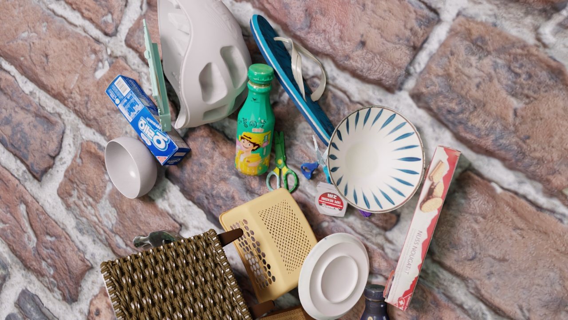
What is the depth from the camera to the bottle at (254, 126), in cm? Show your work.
Edges: (263, 64), (249, 175)
Actual span parallel to the image plane ≈ 20.5 cm
Span in the image = √((263 - 249)² + (175 - 64)²) = 112 px
Focal length ≈ 410 px
Distance from the camera = focal length · actual span / span in the image = 410 · 20.5 / 112 = 75.0 cm
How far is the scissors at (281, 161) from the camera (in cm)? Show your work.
Edges: (283, 131), (278, 188)
Actual span parallel to the image plane ≈ 11.3 cm
Span in the image = √((283 - 278)² + (188 - 131)²) = 57 px
Distance from the camera = focal length · actual span / span in the image = 410 · 11.3 / 57 = 81.3 cm
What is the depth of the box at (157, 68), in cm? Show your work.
Edges: (145, 19), (167, 131)
Actual span parallel to the image plane ≈ 22.8 cm
Span in the image = √((167 - 145)² + (131 - 19)²) = 114 px
Distance from the camera = focal length · actual span / span in the image = 410 · 22.8 / 114 = 82.0 cm
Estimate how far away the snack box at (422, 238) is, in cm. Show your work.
Edges: (449, 147), (393, 305)
Actual span parallel to the image plane ≈ 28.0 cm
Span in the image = √((449 - 393)² + (305 - 147)²) = 168 px
Distance from the camera = focal length · actual span / span in the image = 410 · 28.0 / 168 = 68.3 cm
